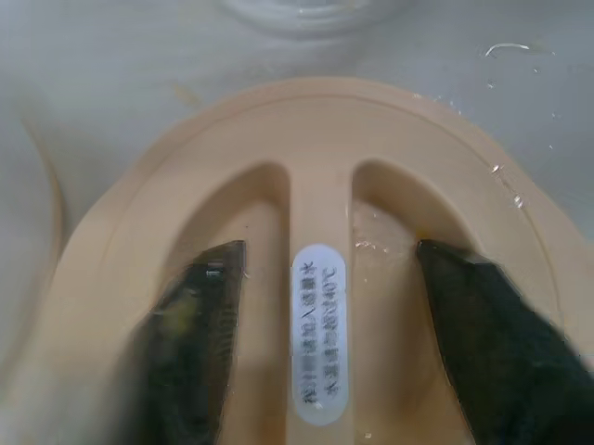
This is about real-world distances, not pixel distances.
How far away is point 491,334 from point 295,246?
0.153 ft

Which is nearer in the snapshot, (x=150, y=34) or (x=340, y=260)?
(x=340, y=260)

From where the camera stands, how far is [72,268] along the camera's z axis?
0.314ft

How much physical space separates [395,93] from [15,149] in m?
0.125

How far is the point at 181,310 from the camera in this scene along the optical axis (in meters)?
0.072

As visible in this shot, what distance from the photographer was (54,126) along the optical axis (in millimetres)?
134

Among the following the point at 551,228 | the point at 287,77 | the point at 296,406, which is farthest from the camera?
the point at 287,77

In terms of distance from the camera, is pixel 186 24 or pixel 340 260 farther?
pixel 186 24

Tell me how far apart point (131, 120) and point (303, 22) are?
0.233 ft

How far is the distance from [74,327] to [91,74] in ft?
0.315

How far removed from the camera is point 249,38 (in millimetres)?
132

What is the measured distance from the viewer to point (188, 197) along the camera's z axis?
0.333 feet

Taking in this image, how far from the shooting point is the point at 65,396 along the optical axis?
0.272 feet

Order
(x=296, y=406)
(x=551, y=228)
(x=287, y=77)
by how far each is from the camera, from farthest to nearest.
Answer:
(x=287, y=77), (x=551, y=228), (x=296, y=406)

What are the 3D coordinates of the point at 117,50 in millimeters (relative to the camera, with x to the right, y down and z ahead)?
(-67, -64, 136)

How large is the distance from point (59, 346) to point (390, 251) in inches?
3.57

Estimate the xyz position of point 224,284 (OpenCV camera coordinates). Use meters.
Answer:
(-0.018, 0.015, 0.089)

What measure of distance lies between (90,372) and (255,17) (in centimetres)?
12.4

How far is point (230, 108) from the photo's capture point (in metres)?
0.110

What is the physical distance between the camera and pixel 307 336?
79 millimetres

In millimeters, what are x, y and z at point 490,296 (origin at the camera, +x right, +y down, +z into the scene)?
(38, 15, 71)

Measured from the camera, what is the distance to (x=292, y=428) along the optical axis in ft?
0.251

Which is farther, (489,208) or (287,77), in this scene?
(287,77)
